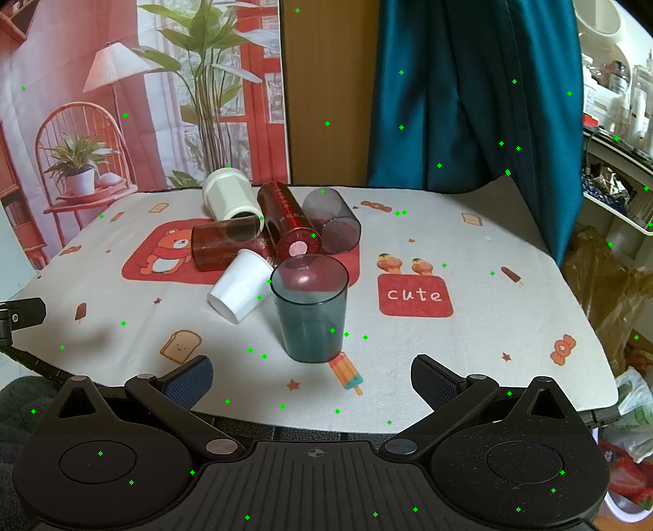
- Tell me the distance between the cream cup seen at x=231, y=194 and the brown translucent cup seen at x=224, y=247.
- 111 millimetres
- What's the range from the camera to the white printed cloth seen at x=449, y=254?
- 433 millimetres
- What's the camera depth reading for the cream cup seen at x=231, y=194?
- 445 millimetres
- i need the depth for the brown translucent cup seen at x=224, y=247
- 382 millimetres
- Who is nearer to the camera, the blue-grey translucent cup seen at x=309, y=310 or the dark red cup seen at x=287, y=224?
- the blue-grey translucent cup
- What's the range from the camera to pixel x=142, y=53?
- 537 millimetres
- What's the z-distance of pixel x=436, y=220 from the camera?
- 511 millimetres
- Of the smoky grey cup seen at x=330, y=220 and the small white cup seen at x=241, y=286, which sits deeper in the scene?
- the smoky grey cup
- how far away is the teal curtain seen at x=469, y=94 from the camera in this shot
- 391 millimetres
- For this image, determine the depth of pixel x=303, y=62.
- 588 millimetres
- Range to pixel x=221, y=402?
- 270 millimetres
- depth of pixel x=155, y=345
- 317 millimetres
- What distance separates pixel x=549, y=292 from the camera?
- 361 millimetres
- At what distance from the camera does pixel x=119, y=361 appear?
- 298 millimetres
